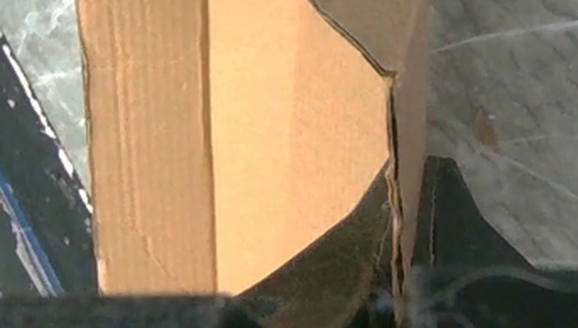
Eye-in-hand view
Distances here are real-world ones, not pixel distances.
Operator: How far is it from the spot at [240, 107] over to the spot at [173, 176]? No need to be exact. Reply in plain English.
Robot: ~4 cm
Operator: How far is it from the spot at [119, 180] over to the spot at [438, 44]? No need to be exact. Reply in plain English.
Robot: ~14 cm
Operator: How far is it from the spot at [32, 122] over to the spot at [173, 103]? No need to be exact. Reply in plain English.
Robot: ~14 cm
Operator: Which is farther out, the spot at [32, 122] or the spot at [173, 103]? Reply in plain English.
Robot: I think the spot at [32, 122].
